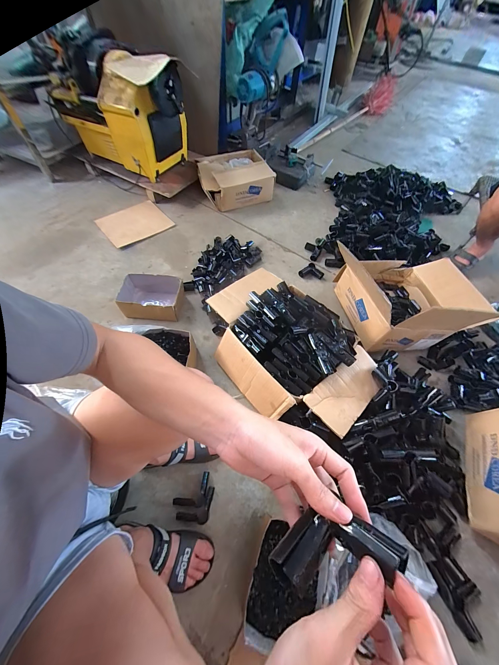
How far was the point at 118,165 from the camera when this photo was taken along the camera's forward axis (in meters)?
1.348

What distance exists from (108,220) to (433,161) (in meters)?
2.181

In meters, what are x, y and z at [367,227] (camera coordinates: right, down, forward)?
(0.554, -0.492, 1.137)

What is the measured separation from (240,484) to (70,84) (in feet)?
6.119

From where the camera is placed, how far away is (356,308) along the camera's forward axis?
34.84 inches

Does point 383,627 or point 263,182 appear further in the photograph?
point 263,182

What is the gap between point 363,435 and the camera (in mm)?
642

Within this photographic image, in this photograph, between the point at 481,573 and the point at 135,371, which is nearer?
the point at 135,371

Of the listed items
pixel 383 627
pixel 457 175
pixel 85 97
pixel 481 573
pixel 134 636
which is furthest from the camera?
pixel 457 175

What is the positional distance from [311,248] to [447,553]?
1.119 m

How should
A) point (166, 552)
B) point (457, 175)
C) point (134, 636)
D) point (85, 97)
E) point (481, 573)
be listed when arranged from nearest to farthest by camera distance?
1. point (134, 636)
2. point (166, 552)
3. point (481, 573)
4. point (85, 97)
5. point (457, 175)

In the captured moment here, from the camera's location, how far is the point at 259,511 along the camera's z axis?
24.75 inches

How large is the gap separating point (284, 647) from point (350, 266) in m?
0.907

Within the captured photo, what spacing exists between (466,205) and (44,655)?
2173mm

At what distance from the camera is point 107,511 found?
1.507 feet

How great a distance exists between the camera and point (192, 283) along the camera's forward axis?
1.003m

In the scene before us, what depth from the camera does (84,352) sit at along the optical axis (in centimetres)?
28.9

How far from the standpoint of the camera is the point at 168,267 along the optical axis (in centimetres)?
107.8

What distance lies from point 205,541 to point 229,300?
2.166 feet

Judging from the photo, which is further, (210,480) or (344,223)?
(344,223)

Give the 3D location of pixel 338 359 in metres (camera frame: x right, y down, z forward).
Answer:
(0.256, 0.077, 0.697)

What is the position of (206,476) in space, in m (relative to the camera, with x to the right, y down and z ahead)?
(-0.114, 0.380, 0.637)

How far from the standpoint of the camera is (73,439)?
12.28 inches
